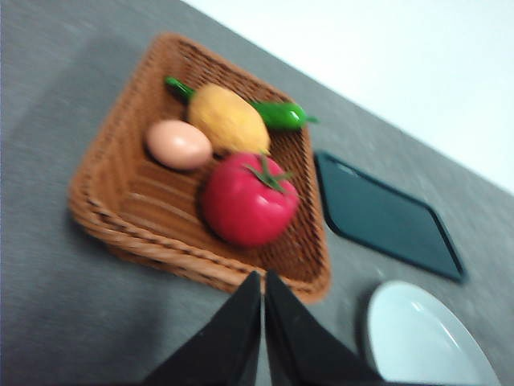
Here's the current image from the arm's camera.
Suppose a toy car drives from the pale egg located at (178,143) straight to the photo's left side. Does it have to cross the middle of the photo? no
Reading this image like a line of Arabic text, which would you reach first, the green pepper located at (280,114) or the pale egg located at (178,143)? the green pepper
